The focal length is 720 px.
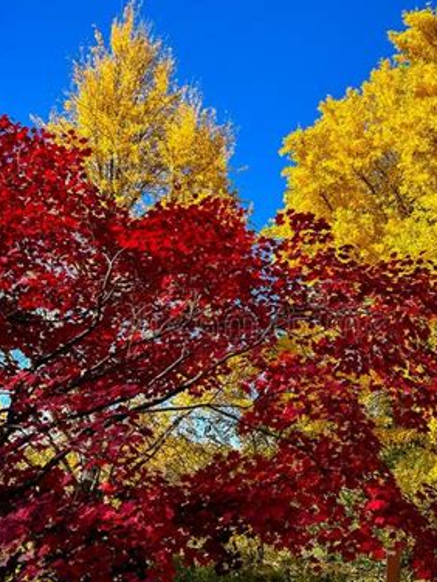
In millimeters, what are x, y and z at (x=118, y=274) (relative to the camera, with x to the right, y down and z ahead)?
(-658, -106, 4818)

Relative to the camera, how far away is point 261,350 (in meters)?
4.75

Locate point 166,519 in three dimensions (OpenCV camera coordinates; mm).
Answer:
(-232, 1027, 3226)

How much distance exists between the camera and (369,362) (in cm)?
452

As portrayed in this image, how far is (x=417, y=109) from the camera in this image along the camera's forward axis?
33.4ft

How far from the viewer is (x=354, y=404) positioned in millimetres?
4331

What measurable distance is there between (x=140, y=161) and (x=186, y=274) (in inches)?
340

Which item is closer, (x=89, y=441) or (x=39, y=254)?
(x=89, y=441)

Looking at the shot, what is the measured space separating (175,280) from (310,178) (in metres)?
8.13

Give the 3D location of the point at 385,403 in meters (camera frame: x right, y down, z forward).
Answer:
(2.33, 1.57, 9.90)

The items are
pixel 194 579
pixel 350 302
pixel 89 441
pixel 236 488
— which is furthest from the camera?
pixel 194 579

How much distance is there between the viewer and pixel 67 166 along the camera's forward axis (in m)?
4.98

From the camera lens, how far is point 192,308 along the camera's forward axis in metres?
3.93

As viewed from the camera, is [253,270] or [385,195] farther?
[385,195]

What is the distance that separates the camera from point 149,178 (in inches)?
505

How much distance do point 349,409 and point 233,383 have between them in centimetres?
311

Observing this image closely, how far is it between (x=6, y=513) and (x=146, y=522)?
2.15ft

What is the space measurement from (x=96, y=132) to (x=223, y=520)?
10.4 metres

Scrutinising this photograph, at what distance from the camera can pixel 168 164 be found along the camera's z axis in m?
12.8

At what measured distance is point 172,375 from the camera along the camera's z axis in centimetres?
448

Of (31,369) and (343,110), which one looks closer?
(31,369)

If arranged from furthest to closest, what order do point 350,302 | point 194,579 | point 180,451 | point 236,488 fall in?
point 194,579 → point 180,451 → point 350,302 → point 236,488

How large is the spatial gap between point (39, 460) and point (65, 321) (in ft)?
20.0
